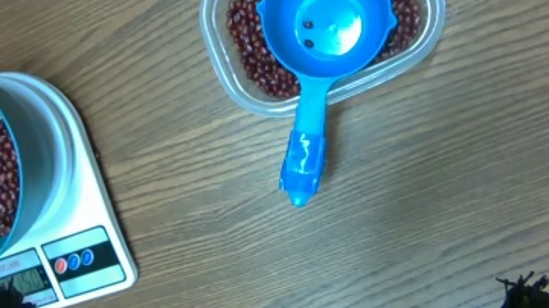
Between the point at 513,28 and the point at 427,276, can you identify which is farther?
the point at 427,276

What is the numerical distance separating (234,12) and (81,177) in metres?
0.197

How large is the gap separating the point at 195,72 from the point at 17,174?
16.9 cm

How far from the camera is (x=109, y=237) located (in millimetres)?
434

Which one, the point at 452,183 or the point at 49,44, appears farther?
the point at 49,44

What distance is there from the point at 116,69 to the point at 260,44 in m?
0.148

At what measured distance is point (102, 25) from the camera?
0.435 meters

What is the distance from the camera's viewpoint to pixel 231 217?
1.421 feet

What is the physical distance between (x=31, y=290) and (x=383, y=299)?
318mm

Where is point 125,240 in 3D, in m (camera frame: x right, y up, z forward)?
(-0.136, -0.078, 0.453)

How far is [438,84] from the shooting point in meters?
0.391

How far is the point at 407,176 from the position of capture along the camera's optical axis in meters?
0.403

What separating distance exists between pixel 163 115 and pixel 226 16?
0.115m

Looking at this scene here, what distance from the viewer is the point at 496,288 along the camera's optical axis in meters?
0.400

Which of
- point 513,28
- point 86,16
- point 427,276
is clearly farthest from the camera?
point 86,16

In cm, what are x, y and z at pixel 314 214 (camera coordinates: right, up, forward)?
(3.3, -5.0, 42.0)

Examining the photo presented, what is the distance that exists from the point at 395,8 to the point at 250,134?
156mm

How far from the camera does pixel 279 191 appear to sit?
42.3 centimetres

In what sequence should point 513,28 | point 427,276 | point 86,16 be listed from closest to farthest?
1. point 513,28
2. point 427,276
3. point 86,16

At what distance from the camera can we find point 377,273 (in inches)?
16.38

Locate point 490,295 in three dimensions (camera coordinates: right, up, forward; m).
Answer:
(0.171, -0.111, 0.402)

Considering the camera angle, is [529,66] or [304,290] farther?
[304,290]

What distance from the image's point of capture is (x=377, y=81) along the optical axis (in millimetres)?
336
